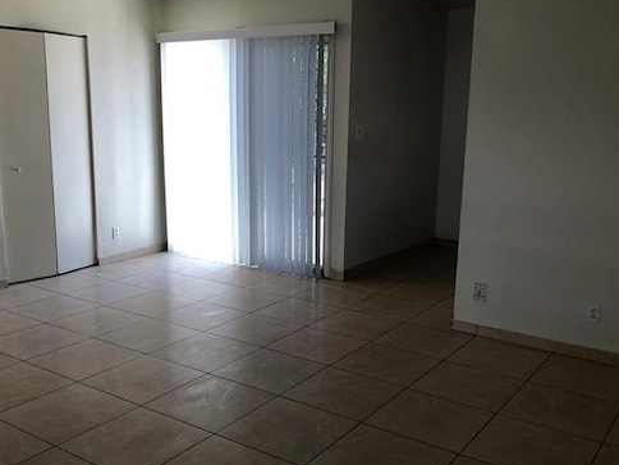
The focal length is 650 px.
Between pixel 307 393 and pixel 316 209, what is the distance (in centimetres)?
239

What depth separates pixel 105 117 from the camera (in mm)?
5861

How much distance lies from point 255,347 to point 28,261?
8.03 ft

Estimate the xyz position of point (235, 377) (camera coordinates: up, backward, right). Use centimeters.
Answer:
(-80, -358, -41)

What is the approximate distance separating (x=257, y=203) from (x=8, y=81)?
7.23 feet

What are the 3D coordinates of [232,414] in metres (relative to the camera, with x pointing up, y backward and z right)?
(-0.89, -3.15, -0.38)

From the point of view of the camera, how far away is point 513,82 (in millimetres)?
3966

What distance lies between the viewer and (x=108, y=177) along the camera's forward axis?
5.96 meters

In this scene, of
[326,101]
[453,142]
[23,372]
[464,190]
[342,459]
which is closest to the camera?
[342,459]

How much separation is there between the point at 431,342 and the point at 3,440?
8.25 ft

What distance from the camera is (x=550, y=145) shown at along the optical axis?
153 inches

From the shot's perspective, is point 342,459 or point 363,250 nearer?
point 342,459

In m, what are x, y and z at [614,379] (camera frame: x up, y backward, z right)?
(-0.83, -3.64, 1.71)

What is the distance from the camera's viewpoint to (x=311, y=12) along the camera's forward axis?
5.34 m

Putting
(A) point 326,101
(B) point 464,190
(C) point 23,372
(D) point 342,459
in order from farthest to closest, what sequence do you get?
1. (A) point 326,101
2. (B) point 464,190
3. (C) point 23,372
4. (D) point 342,459

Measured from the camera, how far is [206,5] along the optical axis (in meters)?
5.94

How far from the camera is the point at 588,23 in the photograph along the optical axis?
3.69 metres

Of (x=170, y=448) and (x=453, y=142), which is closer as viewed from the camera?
(x=170, y=448)

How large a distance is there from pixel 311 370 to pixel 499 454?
1.20 m

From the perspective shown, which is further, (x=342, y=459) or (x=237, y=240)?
(x=237, y=240)

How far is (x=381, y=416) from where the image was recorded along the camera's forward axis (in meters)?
3.14

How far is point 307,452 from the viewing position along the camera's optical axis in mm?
2803

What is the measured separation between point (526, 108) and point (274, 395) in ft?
7.38
